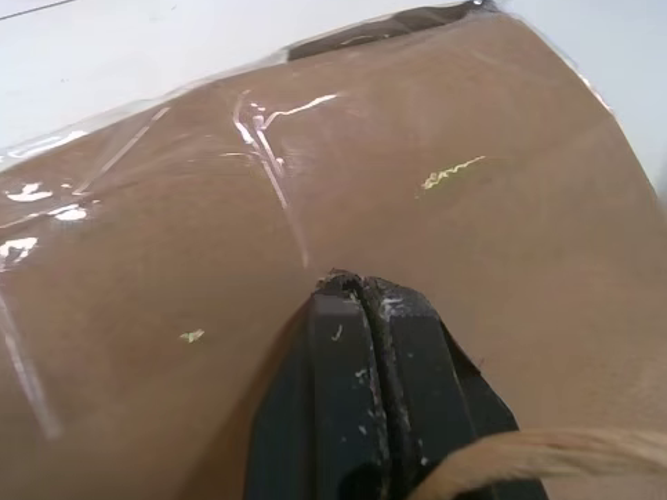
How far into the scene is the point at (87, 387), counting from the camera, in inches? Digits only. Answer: 3.2
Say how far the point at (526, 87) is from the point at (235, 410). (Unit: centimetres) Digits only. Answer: 10.0
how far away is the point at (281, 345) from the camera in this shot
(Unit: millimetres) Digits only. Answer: 94
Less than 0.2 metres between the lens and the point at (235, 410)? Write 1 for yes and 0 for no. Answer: 1
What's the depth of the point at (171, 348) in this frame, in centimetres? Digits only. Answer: 8.9
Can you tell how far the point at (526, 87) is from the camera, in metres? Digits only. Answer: 0.132
